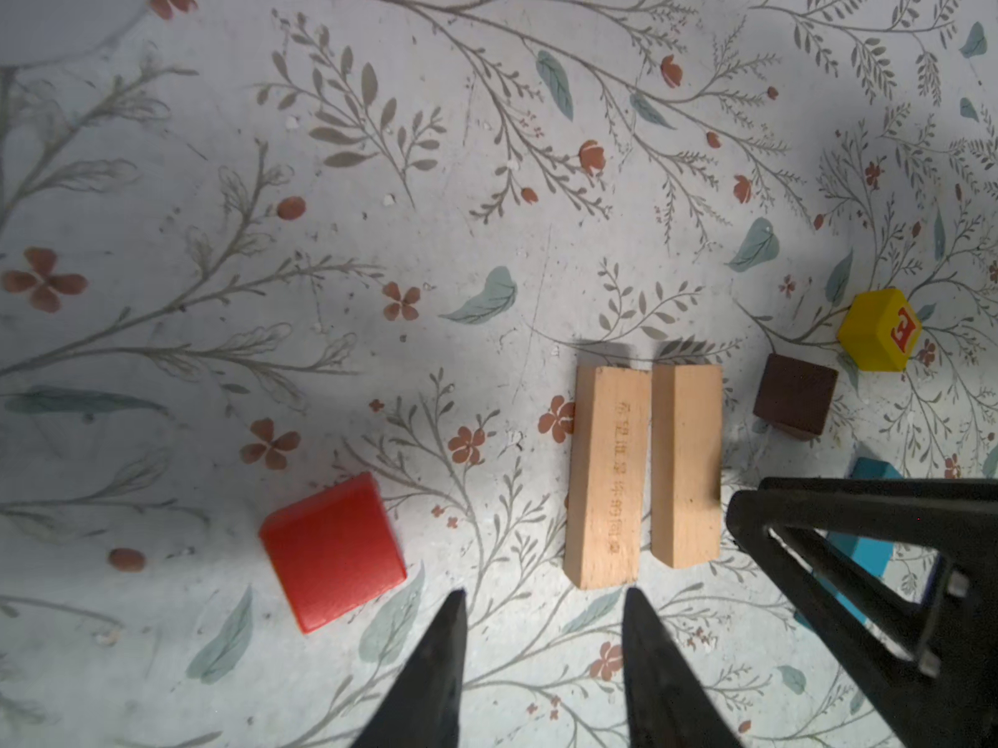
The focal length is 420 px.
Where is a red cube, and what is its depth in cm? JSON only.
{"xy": [329, 541], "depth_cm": 11.7}
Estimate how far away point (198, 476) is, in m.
0.12
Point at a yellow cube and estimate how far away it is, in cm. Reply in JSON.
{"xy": [882, 328], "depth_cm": 20.3}
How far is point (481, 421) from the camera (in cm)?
14.7
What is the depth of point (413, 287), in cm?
13.7
